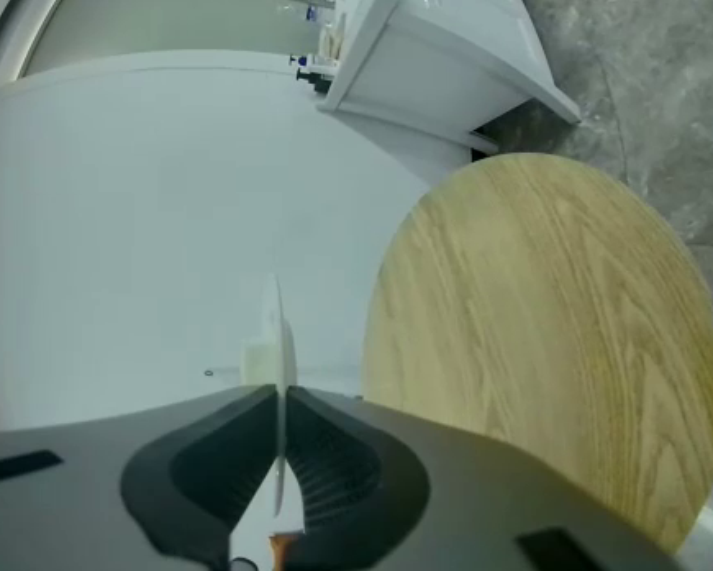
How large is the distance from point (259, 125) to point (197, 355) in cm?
84.5

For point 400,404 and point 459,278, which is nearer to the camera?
point 459,278

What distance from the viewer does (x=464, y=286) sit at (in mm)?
318

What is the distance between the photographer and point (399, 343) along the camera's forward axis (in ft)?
1.508

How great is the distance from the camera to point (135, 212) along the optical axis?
1.928 feet

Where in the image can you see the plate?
(281,345)

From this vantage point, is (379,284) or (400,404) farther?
(379,284)

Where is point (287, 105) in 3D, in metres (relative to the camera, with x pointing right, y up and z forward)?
(-0.212, 0.636, 0.724)

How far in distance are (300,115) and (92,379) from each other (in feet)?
4.273

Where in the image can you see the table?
[553,296]

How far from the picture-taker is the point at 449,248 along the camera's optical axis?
1.133ft

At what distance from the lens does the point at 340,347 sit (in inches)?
36.34

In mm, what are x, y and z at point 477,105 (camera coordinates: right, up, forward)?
(445, 587, 721)

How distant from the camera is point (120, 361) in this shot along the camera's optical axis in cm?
62.9

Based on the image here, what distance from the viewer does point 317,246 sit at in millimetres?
835

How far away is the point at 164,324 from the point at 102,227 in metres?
0.419

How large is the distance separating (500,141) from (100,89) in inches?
65.27

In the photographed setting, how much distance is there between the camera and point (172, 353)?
703mm

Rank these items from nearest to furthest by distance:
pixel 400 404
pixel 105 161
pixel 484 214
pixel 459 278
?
pixel 484 214
pixel 459 278
pixel 400 404
pixel 105 161
